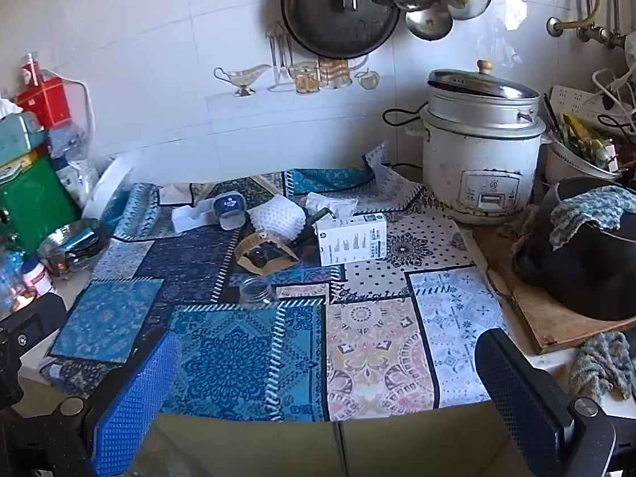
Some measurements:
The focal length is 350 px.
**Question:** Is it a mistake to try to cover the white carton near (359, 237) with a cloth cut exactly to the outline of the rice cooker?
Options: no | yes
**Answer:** no

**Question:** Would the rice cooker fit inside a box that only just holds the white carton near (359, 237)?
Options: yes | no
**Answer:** no

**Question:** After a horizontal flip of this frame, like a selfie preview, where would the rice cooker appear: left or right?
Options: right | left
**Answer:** left

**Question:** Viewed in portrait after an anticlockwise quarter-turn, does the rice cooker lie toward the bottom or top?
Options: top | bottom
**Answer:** top

